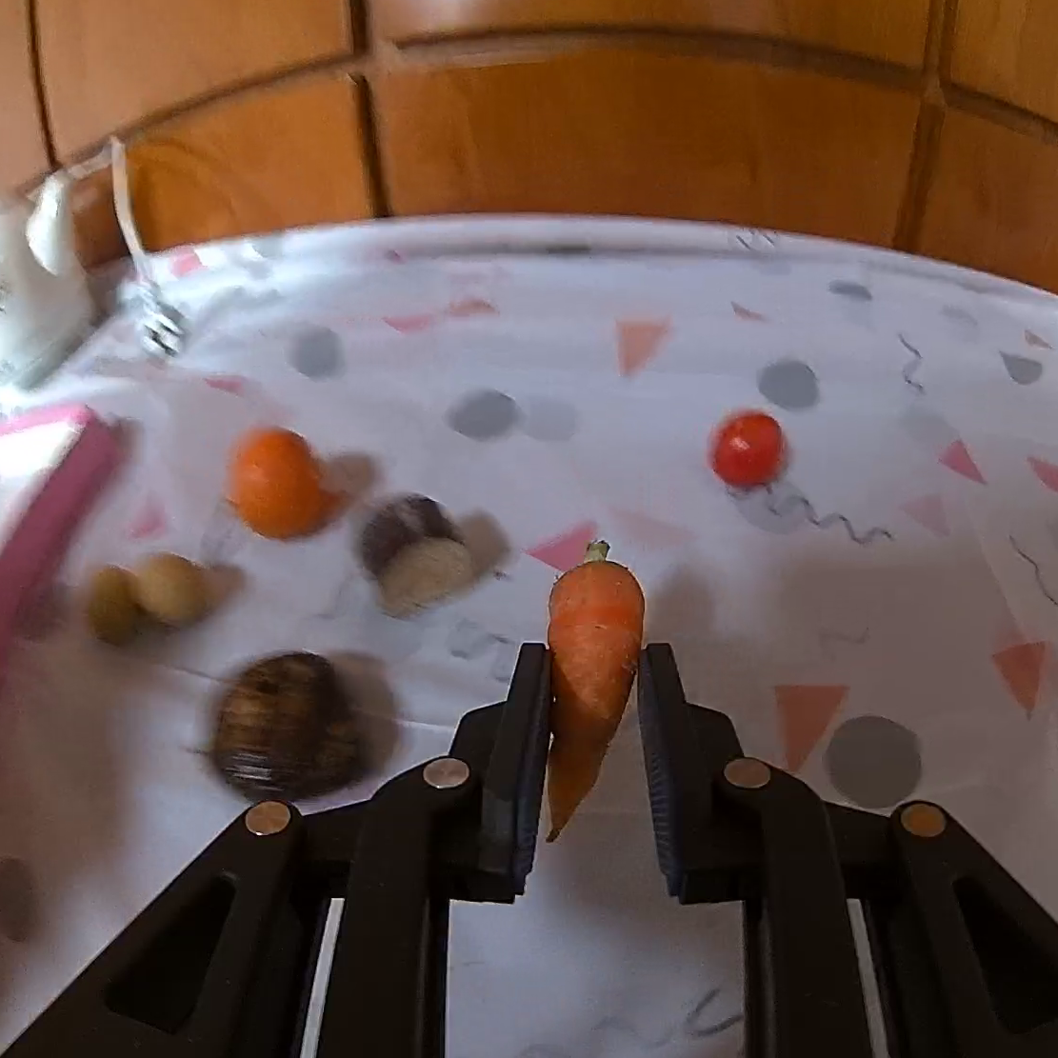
Is `depth(the carrot) - depth(the red tomato at (746, 449))` negative or positive?
A: positive B: negative
-> B
Suppose someone stood far beyond both objects, looking straight back toward the camera. Which would be nearer to them, the carrot or the red tomato at (746, 449)?
A: the carrot B: the red tomato
-> B
A graduated filter darkens the photo progressively toward its top edge. Which of the carrot or the red tomato at (746, 449) gets darkened more?
A: the carrot B: the red tomato
-> B
